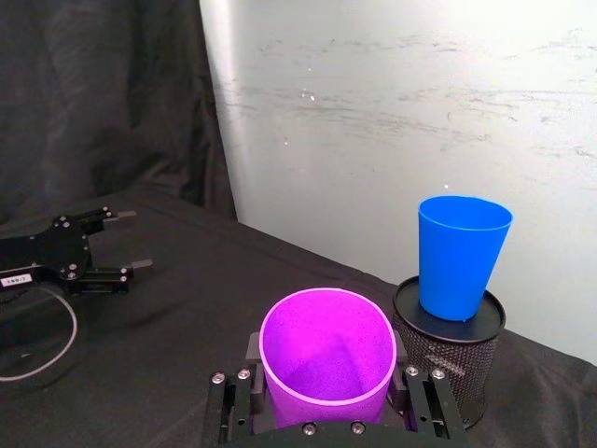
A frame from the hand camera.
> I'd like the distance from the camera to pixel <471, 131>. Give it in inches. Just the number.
25.1
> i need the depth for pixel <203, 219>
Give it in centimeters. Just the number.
68.6
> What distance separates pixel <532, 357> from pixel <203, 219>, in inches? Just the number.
21.3
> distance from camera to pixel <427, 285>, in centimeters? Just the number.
27.9
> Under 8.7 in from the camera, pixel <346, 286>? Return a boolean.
false
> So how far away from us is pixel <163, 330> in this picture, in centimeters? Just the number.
41.8
